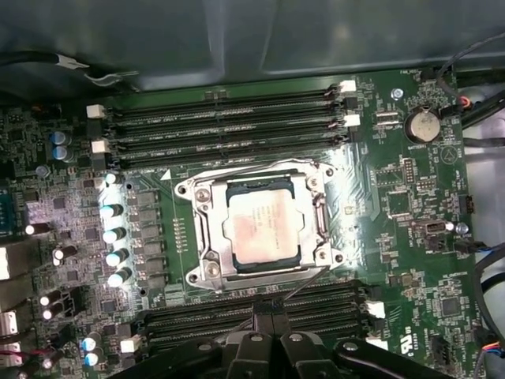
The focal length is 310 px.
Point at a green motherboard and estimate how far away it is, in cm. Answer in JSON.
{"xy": [367, 138], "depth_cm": 20.5}
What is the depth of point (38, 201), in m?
0.188
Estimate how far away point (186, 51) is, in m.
0.156
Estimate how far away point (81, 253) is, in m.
0.191
